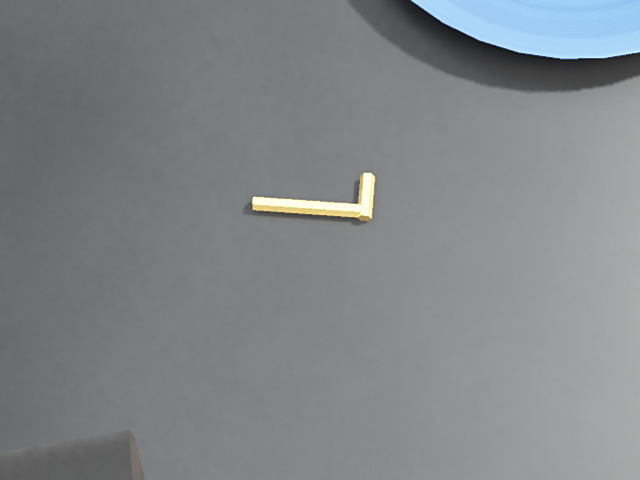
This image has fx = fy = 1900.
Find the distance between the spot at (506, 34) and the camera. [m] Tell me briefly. The spot at (506, 34) sits 0.849 meters from the camera.
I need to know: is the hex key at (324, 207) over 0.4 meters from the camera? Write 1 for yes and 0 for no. 1
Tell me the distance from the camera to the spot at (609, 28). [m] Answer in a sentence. The picture puts the spot at (609, 28) at a depth of 0.853 meters.
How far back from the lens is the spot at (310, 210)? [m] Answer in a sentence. Measured from the camera, the spot at (310, 210) is 0.828 meters away.
